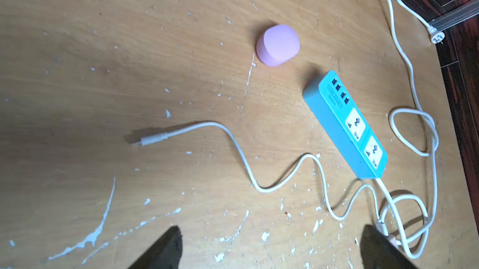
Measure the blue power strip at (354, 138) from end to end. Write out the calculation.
True size ~ 15.8 cm
Opposite edges: (316, 79), (379, 177)
Size in pixels = sqrt((379 - 316)**2 + (177 - 79)**2) = 117 px
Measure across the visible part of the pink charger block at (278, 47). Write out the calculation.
True size ~ 4.2 cm
Opposite edges: (268, 29), (286, 61)
Size in pixels = sqrt((286 - 268)**2 + (61 - 29)**2) = 37 px
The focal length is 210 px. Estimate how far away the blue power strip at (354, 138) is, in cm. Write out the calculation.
Distance from the camera = focal length * true size / size in pixels = 210 * 15.8 / 117 = 28.4 cm
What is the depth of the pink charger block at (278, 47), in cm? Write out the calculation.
Distance from the camera = focal length * true size / size in pixels = 210 * 4.2 / 37 = 23.8 cm
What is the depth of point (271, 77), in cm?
26.8
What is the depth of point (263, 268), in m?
0.211
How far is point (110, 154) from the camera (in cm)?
16.3
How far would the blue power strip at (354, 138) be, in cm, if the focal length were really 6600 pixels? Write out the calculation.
Distance from the camera = focal length * true size / size in pixels = 6600 * 15.8 / 117 = 891.3 cm
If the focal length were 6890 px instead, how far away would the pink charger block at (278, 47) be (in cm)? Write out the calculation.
Distance from the camera = focal length * true size / size in pixels = 6890 * 4.2 / 37 = 782.1 cm
